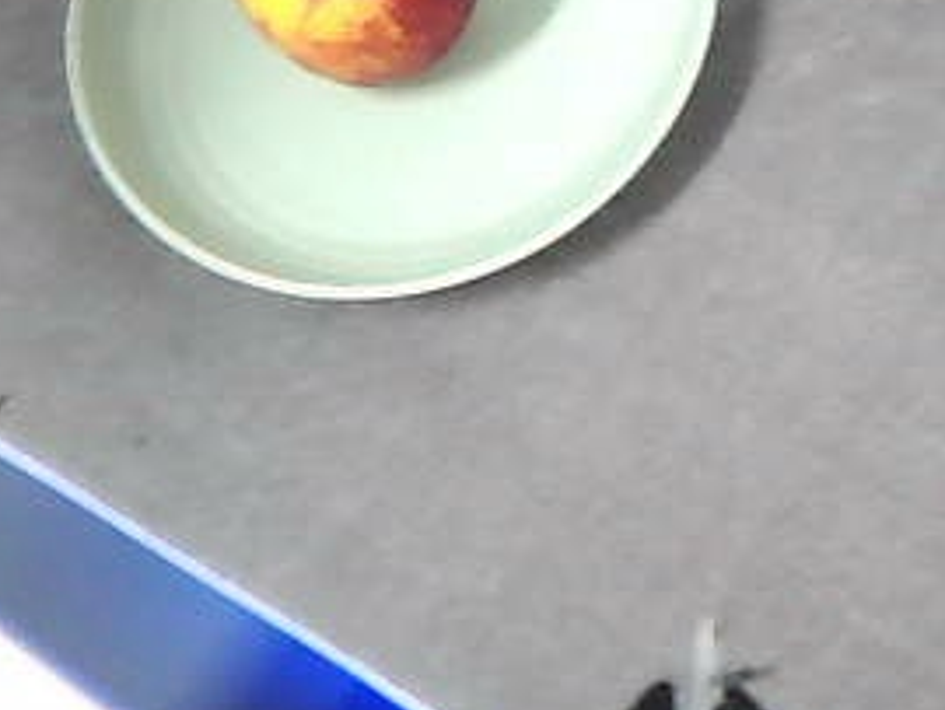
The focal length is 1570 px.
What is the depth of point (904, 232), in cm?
45.9
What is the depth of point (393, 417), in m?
0.46
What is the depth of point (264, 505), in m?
0.45
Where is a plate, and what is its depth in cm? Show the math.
Pixel: (295, 180)
Edges: (71, 5), (715, 5)
Apparent size = 715 - 71 = 644 px
Real size ≈ 19.8 cm
Depth = focal length × real size / apparent size = 1570 × 19.8 / 644 = 48.3 cm
